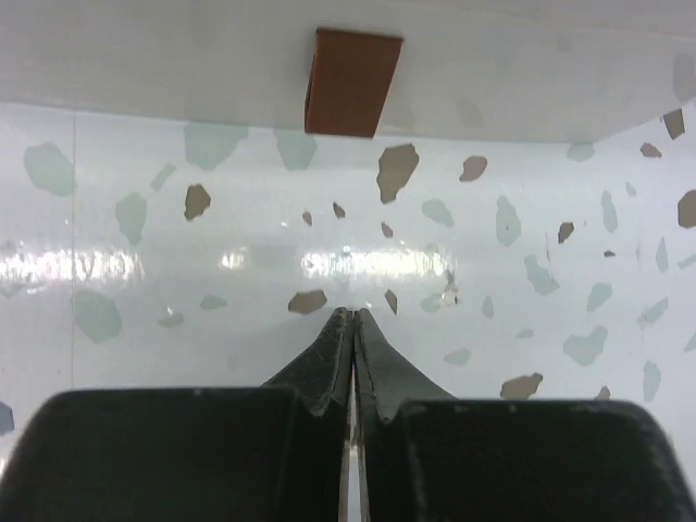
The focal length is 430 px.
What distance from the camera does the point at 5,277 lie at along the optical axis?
0.442ft

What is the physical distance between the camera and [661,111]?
0.152 meters

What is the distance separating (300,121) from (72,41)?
0.067 m

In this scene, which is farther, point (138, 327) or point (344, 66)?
point (138, 327)

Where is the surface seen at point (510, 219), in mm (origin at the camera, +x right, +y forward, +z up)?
(62, 173, 20)

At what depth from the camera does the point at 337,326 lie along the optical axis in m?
0.125

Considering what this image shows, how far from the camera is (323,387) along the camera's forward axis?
0.081 meters

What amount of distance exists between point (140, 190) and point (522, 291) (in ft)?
0.485

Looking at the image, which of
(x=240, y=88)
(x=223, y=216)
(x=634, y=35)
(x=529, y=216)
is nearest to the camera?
(x=634, y=35)

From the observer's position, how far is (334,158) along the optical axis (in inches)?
6.23

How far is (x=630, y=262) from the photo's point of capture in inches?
7.28

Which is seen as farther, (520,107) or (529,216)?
(529,216)

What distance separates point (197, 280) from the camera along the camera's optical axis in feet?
0.482

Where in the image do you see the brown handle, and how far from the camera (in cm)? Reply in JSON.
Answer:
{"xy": [351, 82], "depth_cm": 10.7}

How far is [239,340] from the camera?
0.489 feet

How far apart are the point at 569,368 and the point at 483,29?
5.45 inches

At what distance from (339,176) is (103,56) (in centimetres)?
8.0

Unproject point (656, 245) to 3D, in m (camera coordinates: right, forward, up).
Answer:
(0.133, 0.188, 0.010)
